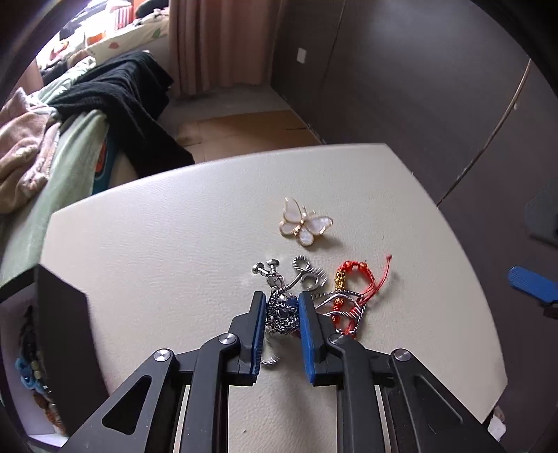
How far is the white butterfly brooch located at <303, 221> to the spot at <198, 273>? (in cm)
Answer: Estimated: 8.5 cm.
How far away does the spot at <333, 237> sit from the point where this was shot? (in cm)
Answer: It's roughly 16.3 cm from the lens.
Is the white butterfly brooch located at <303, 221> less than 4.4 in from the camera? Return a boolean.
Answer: False
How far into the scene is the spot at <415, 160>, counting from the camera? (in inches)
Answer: Depth: 20.2 in.
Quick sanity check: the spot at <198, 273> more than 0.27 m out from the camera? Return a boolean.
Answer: False
